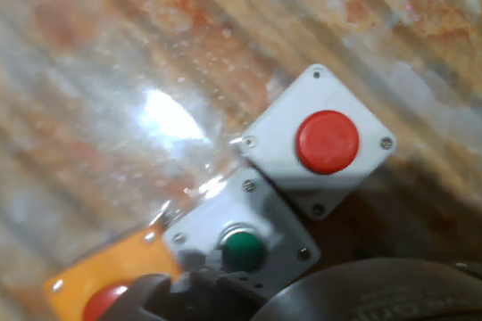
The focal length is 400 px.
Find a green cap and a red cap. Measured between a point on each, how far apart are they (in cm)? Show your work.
Green cap: at (241, 250), depth ≈ 23.0 cm
Red cap: at (327, 141), depth ≈ 22.0 cm
Gap in the image plane ≈ 7.7 cm
Depth gap = 23.0 - 22.0 = 1.0 cm
Distance = √(gap in the image plane² + depth gap²) = √(7.7² + 1.0²) = 7.8 cm
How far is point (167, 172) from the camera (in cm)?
31.1
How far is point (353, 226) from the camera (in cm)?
31.7
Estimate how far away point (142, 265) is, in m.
0.25
